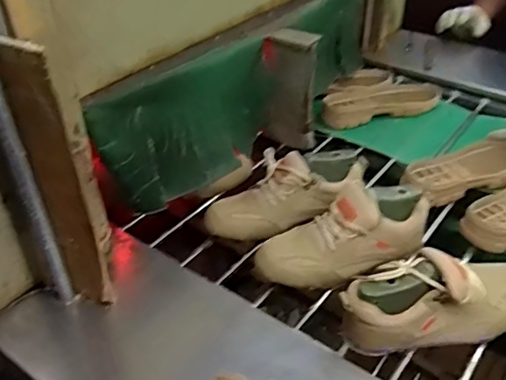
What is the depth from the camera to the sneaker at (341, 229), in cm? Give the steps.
Edges: (257, 272), (428, 201)
Physical size parallel to the image plane ≈ 27.5 cm
Size in pixels = √((428 - 257)² + (272 - 201)²) = 185 px
Focal length ≈ 510 px
Distance from the camera = focal length · physical size / size in pixels = 510 · 27.5 / 185 = 75.8 cm
